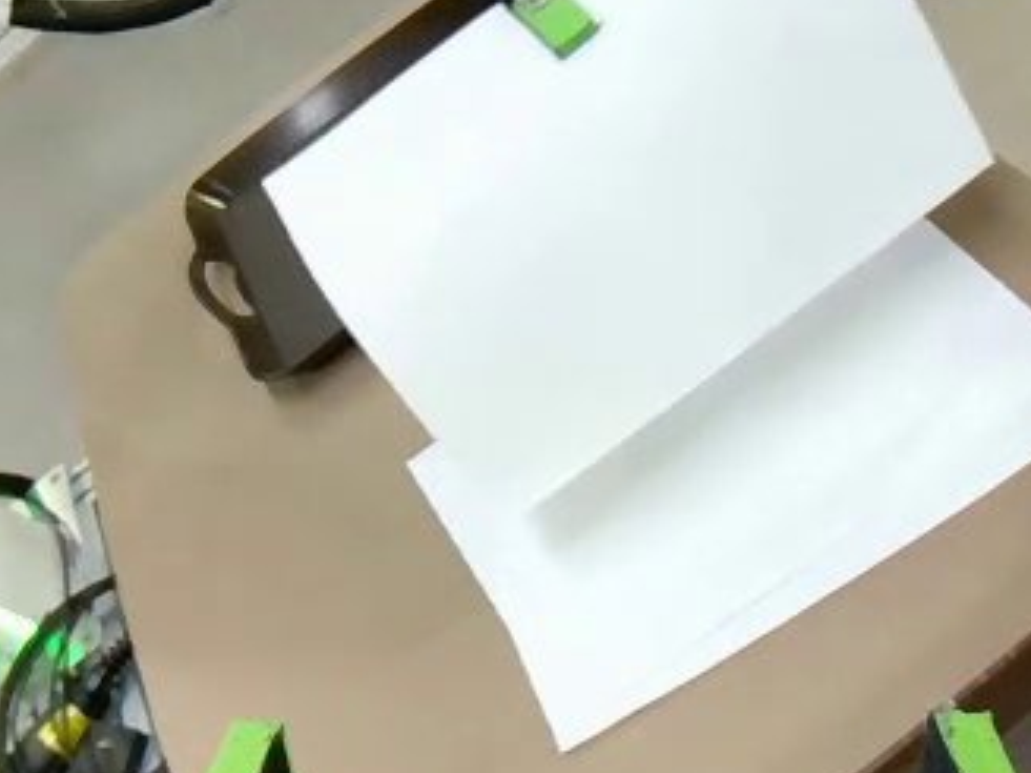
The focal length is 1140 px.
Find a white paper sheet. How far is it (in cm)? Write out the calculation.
Position in the image: (550, 244)
Endpoints: (561, 60), (764, 333)
Size in pixels = sqrt((764 - 561)^2 + (333 - 60)^2) = 340 px
Physical size: about 15.5 cm
Distance from the camera = focal length * physical size / size in pixels = 1140 * 15.5 / 340 = 52.0 cm
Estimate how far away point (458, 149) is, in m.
0.50
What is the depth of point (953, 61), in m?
1.91
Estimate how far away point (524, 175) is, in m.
0.50
